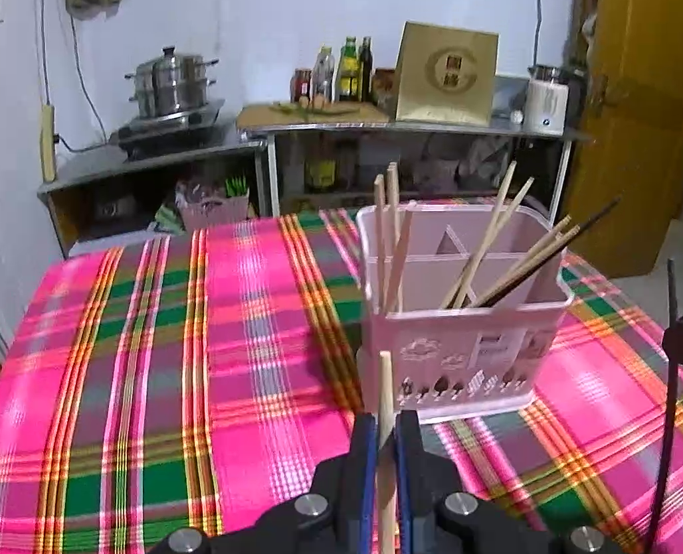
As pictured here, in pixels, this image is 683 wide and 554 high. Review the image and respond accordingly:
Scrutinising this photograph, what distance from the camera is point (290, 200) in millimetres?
1535

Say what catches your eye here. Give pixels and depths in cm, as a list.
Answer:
- stacked steamer pot (173, 83): 107.3 cm
- white kettle (546, 105): 114.4 cm
- gold box (444, 74): 106.8 cm

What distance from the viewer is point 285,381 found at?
0.34 m

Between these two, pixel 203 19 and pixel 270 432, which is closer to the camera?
pixel 270 432

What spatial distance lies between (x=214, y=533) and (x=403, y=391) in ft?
0.56

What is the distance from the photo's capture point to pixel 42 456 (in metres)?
0.26

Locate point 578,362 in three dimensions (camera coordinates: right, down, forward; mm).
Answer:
(233, 81, 348)

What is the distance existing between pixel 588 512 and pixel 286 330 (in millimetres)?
315

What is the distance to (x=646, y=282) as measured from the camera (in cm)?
171.3

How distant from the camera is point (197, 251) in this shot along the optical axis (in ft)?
1.76

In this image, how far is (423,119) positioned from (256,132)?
0.49 m

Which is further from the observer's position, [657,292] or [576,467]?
[657,292]

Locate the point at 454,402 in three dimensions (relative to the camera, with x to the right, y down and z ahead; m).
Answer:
(0.088, 0.097, 0.300)

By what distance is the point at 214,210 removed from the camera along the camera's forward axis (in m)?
1.18

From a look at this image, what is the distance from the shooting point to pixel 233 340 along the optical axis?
0.39 meters

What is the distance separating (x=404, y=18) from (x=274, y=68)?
52.6 cm

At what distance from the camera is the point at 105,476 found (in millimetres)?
255

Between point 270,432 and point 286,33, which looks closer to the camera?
point 270,432
